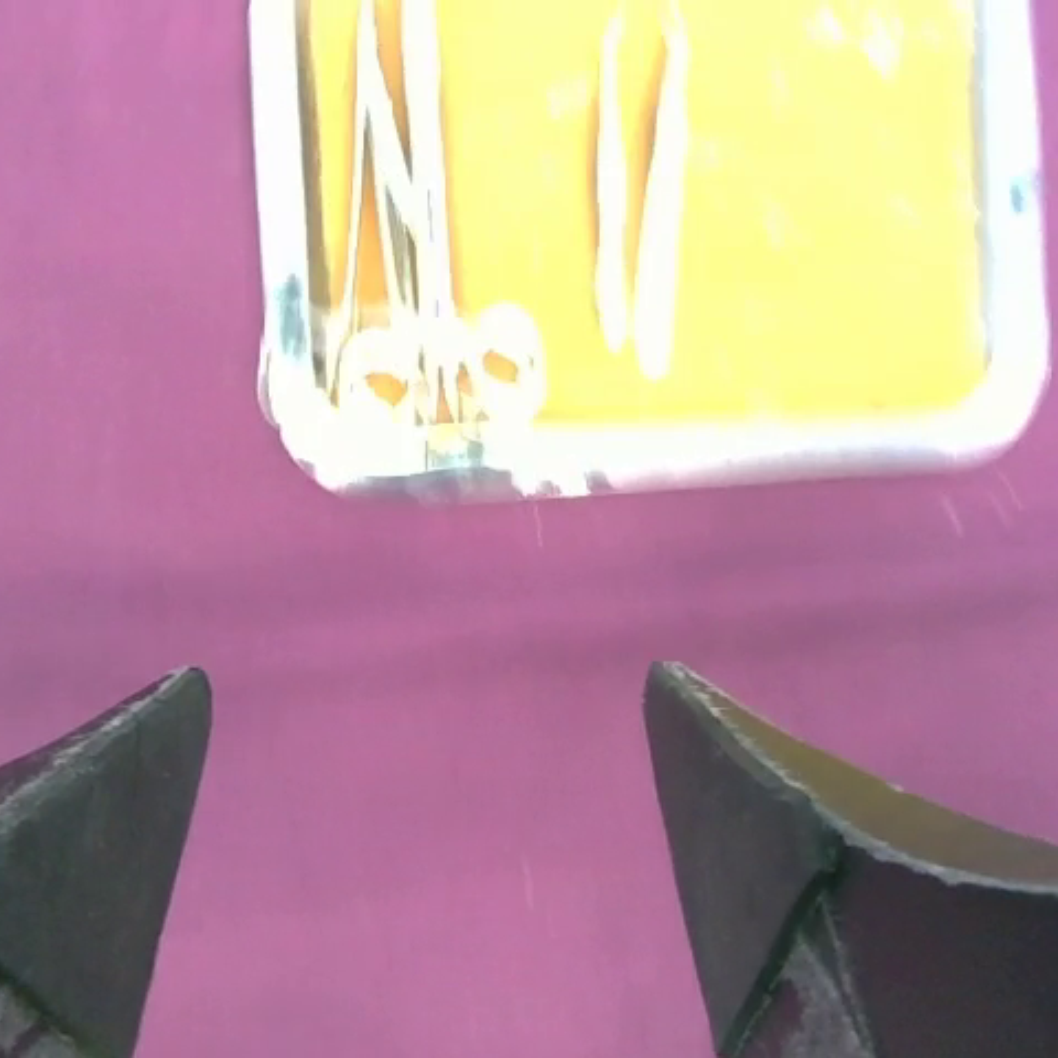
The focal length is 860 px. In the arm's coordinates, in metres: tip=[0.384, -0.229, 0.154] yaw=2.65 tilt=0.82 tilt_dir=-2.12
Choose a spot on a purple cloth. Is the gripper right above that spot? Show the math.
Purple cloth: at (34, 505)
Going straight down, the gripper lands at: (421, 602)
Offset right in the picture ≈ -0.123 m
Offset up in the picture ≈ 0.031 m
Picture right, in the arm's axes = (cos(yaw), sin(yaw)) = (cos(2.65), sin(2.65)) = (-0.882, 0.472)
Picture up, in the arm's axes = (-sin(yaw), cos(yaw)) = (-0.472, -0.882)
Move = offset right × picture right + offset up × picture up = -0.123 × (-0.882, 0.472) + 0.031 × (-0.472, -0.882) = (0.094, -0.085) m
New position = tip + move = (0.384, -0.229) + (0.094, -0.085) = (0.478, -0.314) m
Length of the move = √(0.094² + (-0.085)²) = 0.127 m
Lined up (within 0.02 m)? 0.127 ≥ 0.02, so no
